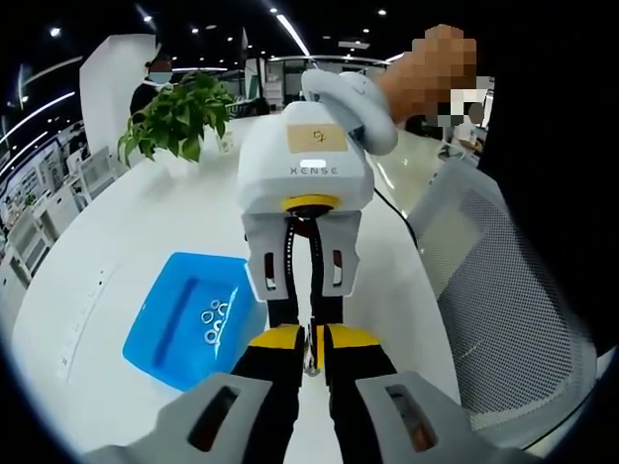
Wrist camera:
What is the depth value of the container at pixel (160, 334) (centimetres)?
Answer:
Approximately 19.5 centimetres
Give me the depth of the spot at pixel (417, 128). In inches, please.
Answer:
Approximately 162.5 inches
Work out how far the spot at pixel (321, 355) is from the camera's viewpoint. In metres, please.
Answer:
Approximately 0.144 metres
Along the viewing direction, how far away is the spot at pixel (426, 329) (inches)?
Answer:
Approximately 8.4 inches
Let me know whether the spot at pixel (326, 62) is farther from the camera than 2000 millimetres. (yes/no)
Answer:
Yes
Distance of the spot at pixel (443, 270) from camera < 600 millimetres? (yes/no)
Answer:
Yes
